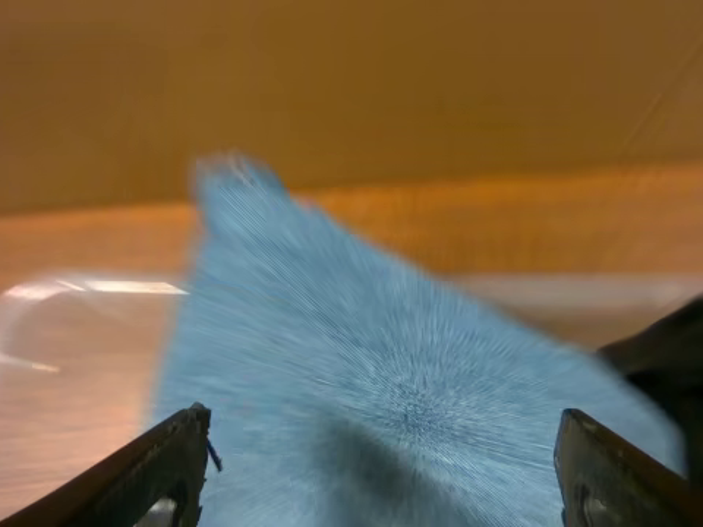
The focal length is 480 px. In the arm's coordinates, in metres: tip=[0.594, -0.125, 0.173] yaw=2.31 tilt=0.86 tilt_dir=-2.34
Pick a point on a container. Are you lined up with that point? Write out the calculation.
Container: pixel (50, 394)
Where the gripper would land if it went straight down: (406, 455)
Gap right in the picture ≈ -0.216 m
Gap up in the picture ≈ 0.032 m
Picture right, in the arm's axes = (cos(yaw), sin(yaw)) = (cos(2.31), sin(2.31)) = (-0.674, 0.739)
Picture up, in the arm's axes = (-sin(yaw), cos(yaw)) = (-0.739, -0.674)
Move = gap right · picture right + gap up · picture up = -0.216 · (-0.674, 0.739) + 0.032 · (-0.739, -0.674) = (0.122, -0.181) m
Goal = tip + move = (0.594, -0.125) + (0.122, -0.181) = (0.716, -0.306) m
Distance to move = √(0.122² + (-0.181)²) = 0.218 m
Lined up (within 0.02 m)? 0.218 ≥ 0.02, so no
